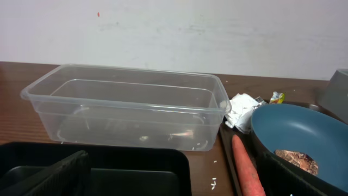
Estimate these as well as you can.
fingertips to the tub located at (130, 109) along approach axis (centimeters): 15.1
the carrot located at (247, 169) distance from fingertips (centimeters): 20.7
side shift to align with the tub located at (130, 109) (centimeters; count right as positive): -6.4
